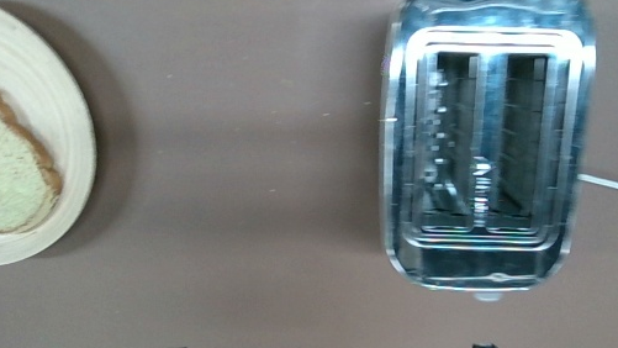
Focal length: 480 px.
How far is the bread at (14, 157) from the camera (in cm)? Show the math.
Actual span ≈ 13.8 cm
Edges: (14, 112), (14, 232)
Apparent span = 232 - 112 = 120 px
Distance = focal length * actual span / apparent span = 480 * 13.8 / 120 = 55.2 cm
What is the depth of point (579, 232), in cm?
56.2
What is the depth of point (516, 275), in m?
0.385
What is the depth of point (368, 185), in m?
0.557
